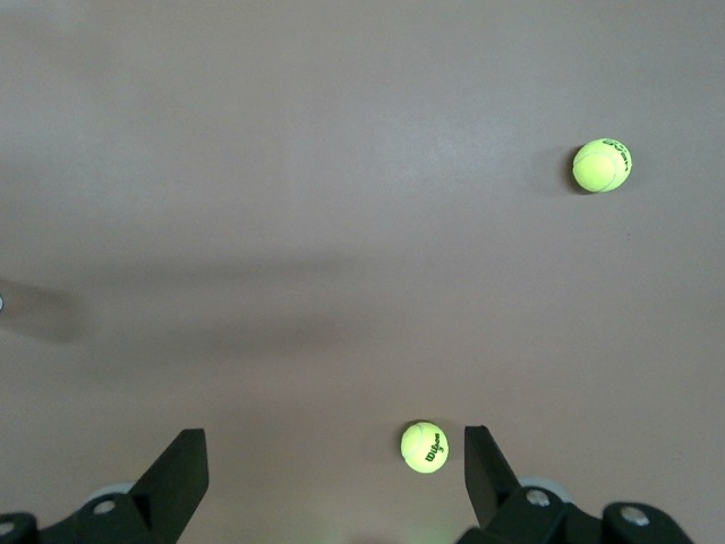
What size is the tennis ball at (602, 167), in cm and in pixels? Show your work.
Physical size ≈ 6.6 cm
Edges: (602, 138), (602, 192)
Size in pixels = 192 - 138 = 54 px
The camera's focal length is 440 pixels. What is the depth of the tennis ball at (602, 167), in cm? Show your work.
Depth = focal length · physical size / size in pixels = 440 · 6.6 / 54 = 53.8 cm
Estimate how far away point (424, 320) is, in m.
0.64
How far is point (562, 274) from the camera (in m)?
0.62
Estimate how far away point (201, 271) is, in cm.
63.3
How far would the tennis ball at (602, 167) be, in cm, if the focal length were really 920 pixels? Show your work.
Depth = focal length · physical size / size in pixels = 920 · 6.6 / 54 = 112.4 cm
